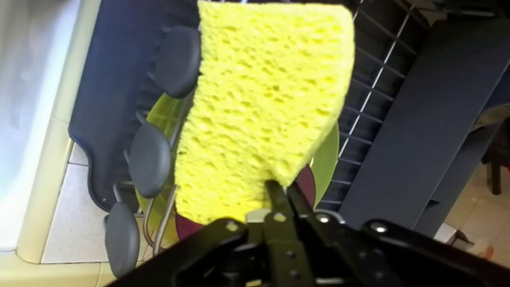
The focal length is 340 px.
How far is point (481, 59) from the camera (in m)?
0.349
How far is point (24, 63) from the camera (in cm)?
33.1
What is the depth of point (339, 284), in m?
0.095
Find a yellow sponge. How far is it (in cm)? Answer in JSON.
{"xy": [277, 47], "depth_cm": 14.6}
